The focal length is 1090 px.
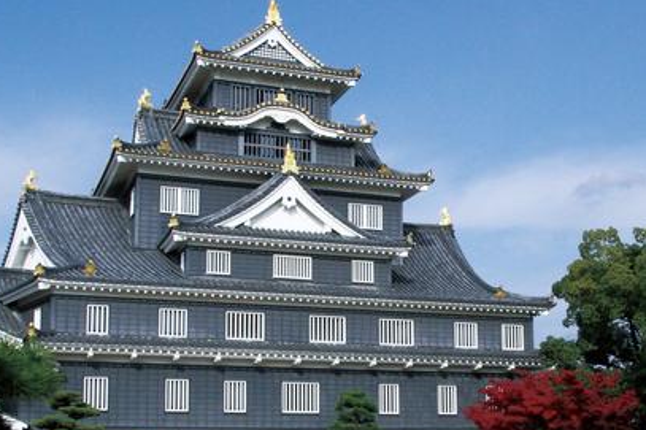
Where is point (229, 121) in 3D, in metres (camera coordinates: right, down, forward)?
(-3.75, -3.76, 45.53)

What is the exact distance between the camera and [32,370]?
10619 mm

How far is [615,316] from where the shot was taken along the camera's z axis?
39896 mm

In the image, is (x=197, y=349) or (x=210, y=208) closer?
(x=197, y=349)

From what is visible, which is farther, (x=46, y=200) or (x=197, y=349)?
(x=46, y=200)

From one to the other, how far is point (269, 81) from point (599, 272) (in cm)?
1646

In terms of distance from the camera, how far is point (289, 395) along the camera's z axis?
3921 centimetres

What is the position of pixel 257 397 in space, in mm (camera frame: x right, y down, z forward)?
(-2313, 6520, 38795)

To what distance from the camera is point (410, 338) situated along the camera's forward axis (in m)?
41.9

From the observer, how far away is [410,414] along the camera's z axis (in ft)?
132

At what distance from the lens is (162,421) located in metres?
37.7

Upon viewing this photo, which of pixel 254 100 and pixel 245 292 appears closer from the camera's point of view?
pixel 245 292

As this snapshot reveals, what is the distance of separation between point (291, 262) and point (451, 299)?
6354 millimetres

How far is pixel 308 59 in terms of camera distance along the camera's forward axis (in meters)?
48.5

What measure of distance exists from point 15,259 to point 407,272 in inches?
668

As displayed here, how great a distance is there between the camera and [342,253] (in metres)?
42.5

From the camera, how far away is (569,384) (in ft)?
119

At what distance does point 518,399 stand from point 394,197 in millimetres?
12848

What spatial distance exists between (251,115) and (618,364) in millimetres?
18003

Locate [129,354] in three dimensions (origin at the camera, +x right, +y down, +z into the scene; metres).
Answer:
(-6.50, 4.75, 37.32)

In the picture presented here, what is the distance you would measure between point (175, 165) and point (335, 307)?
345 inches
